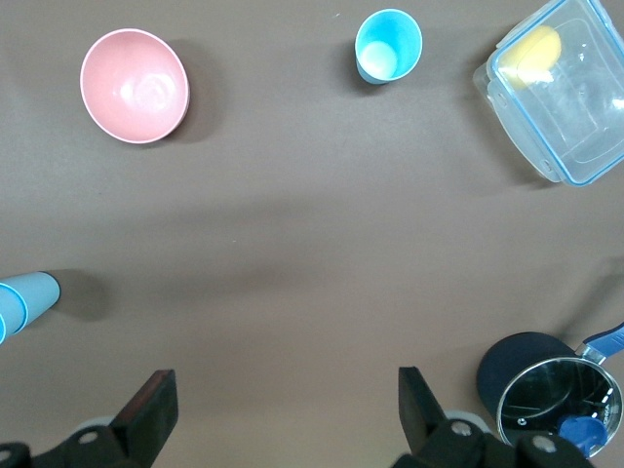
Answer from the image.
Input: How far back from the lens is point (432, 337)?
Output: Approximately 58.5 centimeters.
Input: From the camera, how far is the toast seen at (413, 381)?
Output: This photo doesn't show any toast.
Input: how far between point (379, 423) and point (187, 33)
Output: Approximately 65.3 centimeters.
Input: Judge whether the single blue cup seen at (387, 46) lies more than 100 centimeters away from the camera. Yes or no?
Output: No.
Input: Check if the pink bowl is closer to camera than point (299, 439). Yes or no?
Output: Yes.
